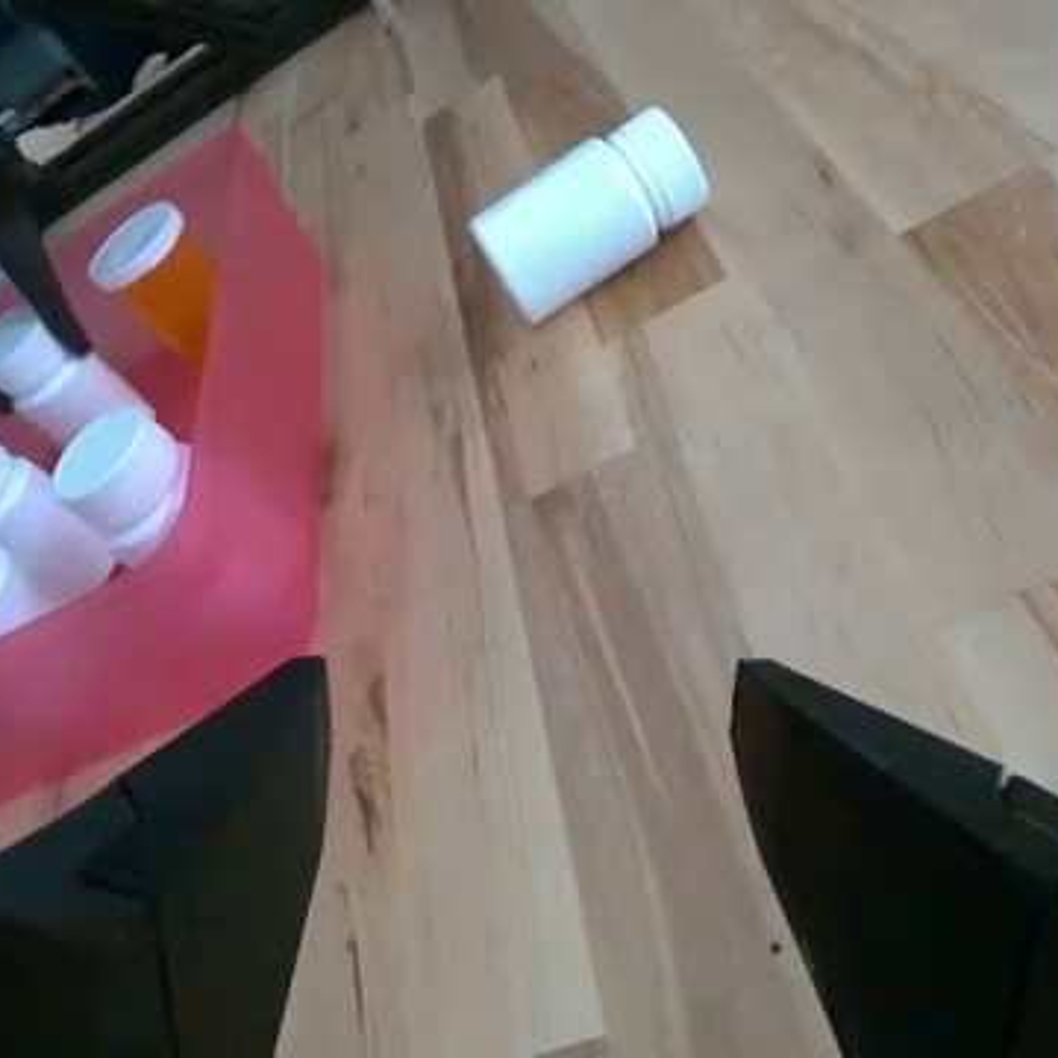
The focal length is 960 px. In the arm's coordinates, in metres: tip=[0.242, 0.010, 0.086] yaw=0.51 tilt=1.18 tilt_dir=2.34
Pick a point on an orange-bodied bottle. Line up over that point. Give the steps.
Orange-bodied bottle: at (154, 263)
Going straight down, the gripper lands at: (806, 953)
Error right in the picture ≈ -0.169 m
Error up in the picture ≈ 0.270 m
Picture right, in the arm's axes = (cos(yaw), sin(yaw)) = (cos(0.51), sin(0.51)) = (0.873, 0.488)
Picture up, in the arm's axes = (-sin(yaw), cos(yaw)) = (-0.488, 0.873)
Move = error right · picture right + error up · picture up = -0.169 · (0.873, 0.488) + 0.270 · (-0.488, 0.873) = (-0.279, 0.153) m
New position = tip + move = (0.242, 0.010) + (-0.279, 0.153) = (-0.037, 0.163) m
Length of the move = √((-0.279)² + 0.153²) = 0.318 m
Lined up before the move (within 0.02 m)? 0.318 ≥ 0.02, so no
